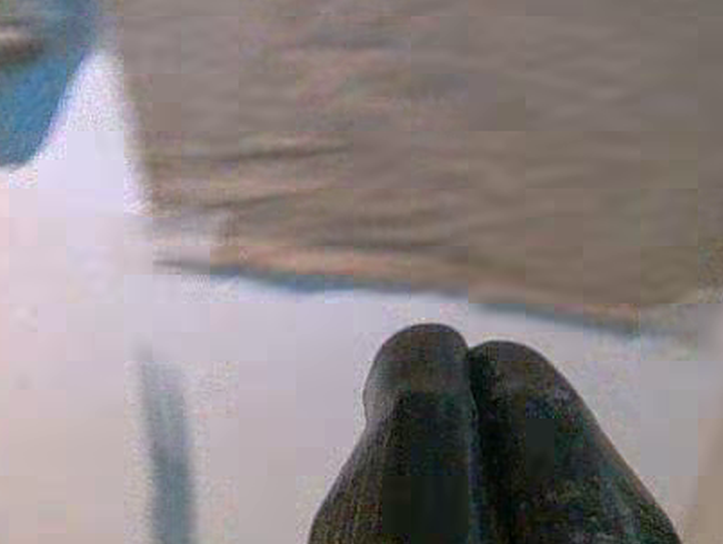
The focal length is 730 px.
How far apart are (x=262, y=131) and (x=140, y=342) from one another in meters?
0.17

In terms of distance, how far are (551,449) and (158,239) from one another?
0.39 meters

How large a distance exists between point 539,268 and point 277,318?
0.16 metres

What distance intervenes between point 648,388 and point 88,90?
34.4 cm

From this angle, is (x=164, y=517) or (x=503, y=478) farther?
(x=164, y=517)

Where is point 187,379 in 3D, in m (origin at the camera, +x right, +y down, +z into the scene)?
(-0.112, 0.071, 0.476)

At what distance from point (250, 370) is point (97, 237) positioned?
120 mm

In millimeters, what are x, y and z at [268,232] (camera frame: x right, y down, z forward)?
(-50, -21, 407)

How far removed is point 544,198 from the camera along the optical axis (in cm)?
35.6

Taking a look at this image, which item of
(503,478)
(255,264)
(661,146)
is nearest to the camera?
(503,478)

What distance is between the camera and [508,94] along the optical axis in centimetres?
33.7

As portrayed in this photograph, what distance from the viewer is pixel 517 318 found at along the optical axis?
395mm

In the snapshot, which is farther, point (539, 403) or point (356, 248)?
point (356, 248)

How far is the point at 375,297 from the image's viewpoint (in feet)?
1.35

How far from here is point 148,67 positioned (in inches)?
14.73

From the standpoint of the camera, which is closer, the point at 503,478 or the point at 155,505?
the point at 503,478

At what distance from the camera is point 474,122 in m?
0.35

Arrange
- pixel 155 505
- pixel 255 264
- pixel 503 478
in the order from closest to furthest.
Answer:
pixel 503 478
pixel 255 264
pixel 155 505

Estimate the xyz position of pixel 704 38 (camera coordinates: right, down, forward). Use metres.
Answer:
(0.145, -0.098, 0.304)

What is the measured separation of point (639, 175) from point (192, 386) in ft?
0.99

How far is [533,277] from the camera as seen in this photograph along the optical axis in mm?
378

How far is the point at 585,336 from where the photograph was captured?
389mm

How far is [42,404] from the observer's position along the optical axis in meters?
0.52
